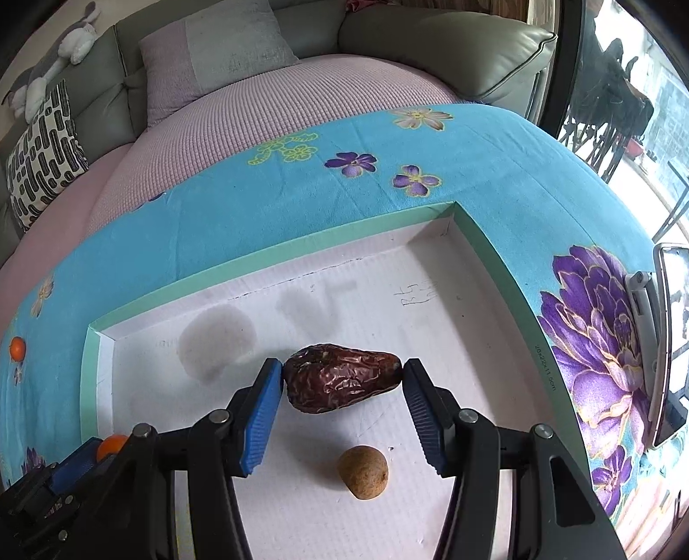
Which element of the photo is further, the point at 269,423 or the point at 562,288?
the point at 562,288

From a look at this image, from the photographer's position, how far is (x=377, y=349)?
14.7 cm

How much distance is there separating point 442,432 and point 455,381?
0.070 m

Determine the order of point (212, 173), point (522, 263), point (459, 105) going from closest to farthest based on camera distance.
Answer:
point (522, 263)
point (212, 173)
point (459, 105)

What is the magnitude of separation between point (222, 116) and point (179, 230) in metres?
0.279

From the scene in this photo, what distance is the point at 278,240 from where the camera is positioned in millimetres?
201

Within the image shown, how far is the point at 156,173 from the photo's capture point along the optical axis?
320 mm

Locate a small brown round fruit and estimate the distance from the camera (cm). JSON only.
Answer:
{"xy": [363, 471], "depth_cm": 9.4}

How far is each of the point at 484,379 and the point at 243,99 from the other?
0.544 meters

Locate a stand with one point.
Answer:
(645,328)

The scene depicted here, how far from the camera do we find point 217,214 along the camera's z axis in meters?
0.228

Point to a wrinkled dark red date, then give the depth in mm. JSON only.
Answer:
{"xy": [339, 377], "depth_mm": 111}

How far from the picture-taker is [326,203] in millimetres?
217

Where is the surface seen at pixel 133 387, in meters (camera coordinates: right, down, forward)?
(-0.158, 0.078, 0.144)

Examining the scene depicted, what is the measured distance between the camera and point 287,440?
0.408 feet

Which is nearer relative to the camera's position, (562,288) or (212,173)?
(562,288)

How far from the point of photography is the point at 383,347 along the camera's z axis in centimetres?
14.7

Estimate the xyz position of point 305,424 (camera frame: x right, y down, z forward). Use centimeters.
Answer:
(-2.1, 7.7, 12.8)

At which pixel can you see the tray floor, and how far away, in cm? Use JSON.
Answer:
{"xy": [385, 318], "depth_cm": 15.6}

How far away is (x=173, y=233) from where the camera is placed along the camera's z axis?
22.6 centimetres

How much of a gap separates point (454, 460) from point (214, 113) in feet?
1.809
